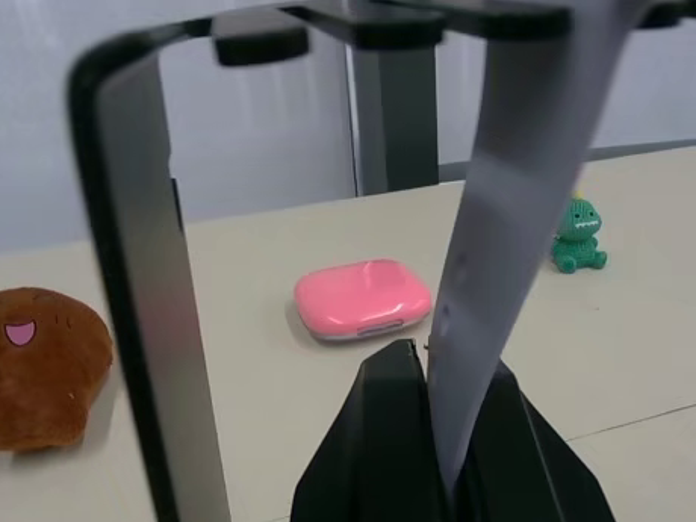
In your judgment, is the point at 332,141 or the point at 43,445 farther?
the point at 332,141

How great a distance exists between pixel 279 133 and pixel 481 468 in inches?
31.25

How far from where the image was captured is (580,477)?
6.2cm

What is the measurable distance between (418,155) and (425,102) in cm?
6.8

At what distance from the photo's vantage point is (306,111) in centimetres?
82.0

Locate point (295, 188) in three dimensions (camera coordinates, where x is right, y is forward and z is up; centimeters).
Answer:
(-7.4, 85.4, 10.1)

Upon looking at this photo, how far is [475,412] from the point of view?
6.1cm

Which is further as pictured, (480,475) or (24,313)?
(24,313)

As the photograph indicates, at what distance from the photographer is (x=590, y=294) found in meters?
0.388

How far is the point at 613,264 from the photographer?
0.425m

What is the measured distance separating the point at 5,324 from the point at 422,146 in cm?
57.2

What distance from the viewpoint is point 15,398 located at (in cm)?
27.8

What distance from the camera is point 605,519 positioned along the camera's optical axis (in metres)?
0.058

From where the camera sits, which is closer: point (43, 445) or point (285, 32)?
point (285, 32)

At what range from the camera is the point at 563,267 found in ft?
1.366

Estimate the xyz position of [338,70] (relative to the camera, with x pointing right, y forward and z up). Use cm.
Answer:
(-1.3, 81.0, 25.2)

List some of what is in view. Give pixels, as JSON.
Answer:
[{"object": "black stand", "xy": [139, 315]}]
